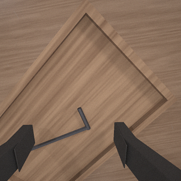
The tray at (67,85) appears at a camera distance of 13.0 centimetres.
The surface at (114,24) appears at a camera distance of 12.0 centimetres.
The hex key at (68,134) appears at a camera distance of 14.2 centimetres.
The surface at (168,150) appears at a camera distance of 17.0 centimetres.
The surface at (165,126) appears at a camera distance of 15.8 centimetres.
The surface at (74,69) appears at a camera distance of 12.6 centimetres.
